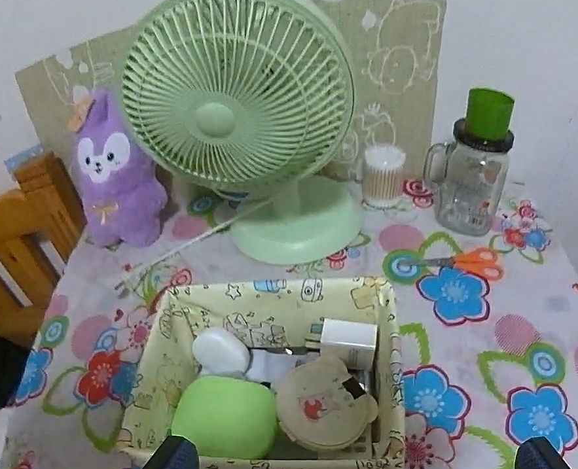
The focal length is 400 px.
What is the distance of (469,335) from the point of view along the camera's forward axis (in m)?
0.375

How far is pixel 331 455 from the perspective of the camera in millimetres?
277

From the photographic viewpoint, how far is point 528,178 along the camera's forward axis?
59.1cm

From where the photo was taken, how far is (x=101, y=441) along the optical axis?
339 mm

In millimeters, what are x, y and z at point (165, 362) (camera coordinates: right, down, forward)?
(-105, 101, 314)

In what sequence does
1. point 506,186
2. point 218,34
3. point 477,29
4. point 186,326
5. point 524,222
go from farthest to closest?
point 506,186 > point 524,222 > point 477,29 > point 186,326 > point 218,34

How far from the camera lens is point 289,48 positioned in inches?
11.27

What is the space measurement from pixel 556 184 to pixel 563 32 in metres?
0.283

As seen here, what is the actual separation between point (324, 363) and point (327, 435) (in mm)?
63

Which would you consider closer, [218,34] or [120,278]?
[218,34]

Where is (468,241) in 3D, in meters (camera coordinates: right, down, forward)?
(0.229, 0.003, 0.485)

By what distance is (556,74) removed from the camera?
18.47 inches

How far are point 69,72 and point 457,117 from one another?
562mm

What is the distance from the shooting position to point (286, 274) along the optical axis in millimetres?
476

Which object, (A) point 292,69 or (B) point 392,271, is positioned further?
(B) point 392,271

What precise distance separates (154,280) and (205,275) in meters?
0.070

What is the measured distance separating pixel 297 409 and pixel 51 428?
297 millimetres

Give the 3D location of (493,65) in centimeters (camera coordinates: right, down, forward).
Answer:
(26.7, -25.5, 48.0)

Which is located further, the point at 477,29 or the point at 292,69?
the point at 477,29

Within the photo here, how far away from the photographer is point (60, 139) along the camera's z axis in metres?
0.560

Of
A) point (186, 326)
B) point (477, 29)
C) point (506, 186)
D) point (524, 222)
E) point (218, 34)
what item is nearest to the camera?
point (218, 34)

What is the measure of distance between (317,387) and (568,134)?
56.4 centimetres

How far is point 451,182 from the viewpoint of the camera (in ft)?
1.499
